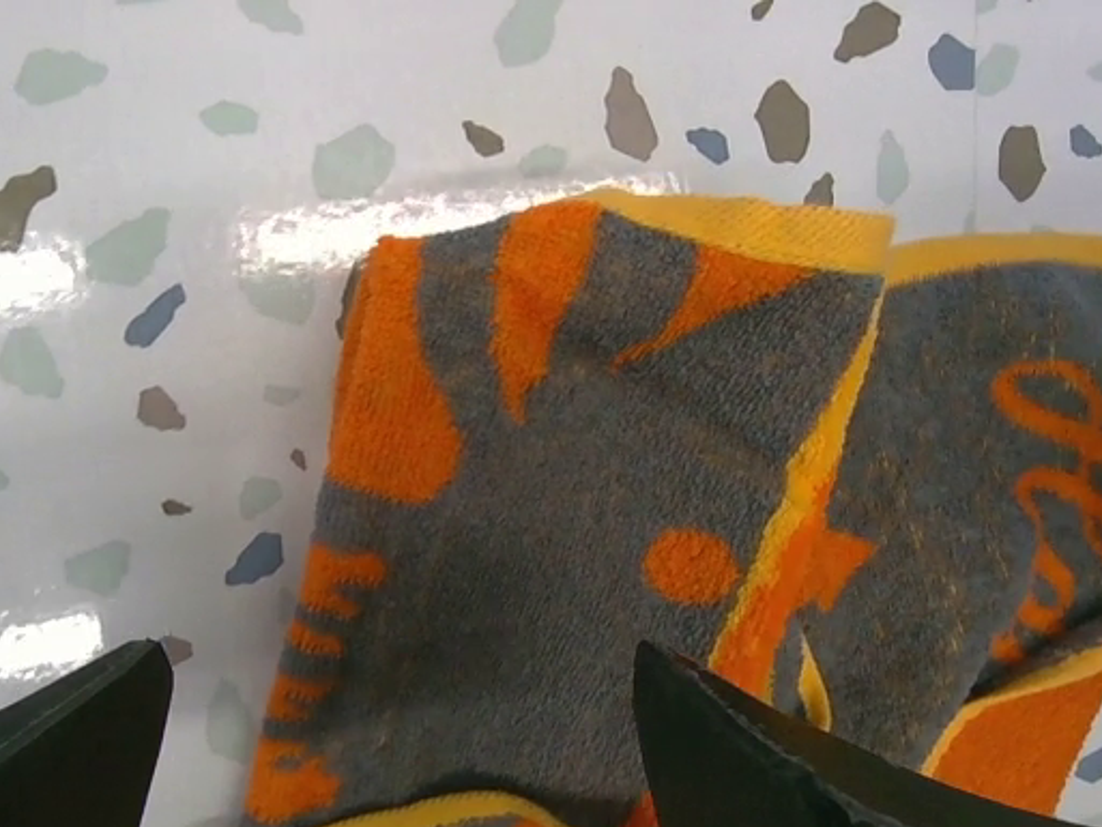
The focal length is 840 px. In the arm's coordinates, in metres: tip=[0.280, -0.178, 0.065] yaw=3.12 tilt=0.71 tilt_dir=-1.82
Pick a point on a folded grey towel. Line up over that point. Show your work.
Folded grey towel: at (581, 518)
Where the gripper would land: (367, 601)
Offset right in the picture: about 0.047 m
Offset up in the picture: about 0.019 m
Picture right, in the arm's axes = (cos(yaw), sin(yaw)) = (cos(3.12), sin(3.12)) = (-1.000, 0.022)
Picture up, in the arm's axes = (-sin(yaw), cos(yaw)) = (-0.022, -1.000)
Move = offset right * picture right + offset up * picture up = 0.047 * (-1.000, 0.022) + 0.019 * (-0.022, -1.000) = (-0.047, -0.018) m
New position = tip + move = (0.280, -0.178) + (-0.047, -0.018) = (0.233, -0.196) m
Distance to move = sqrt((-0.047)^2 + (-0.018)^2) = 0.050 m
Lined up before moving (within 0.02 m)? 0.050 >= 0.02, so no
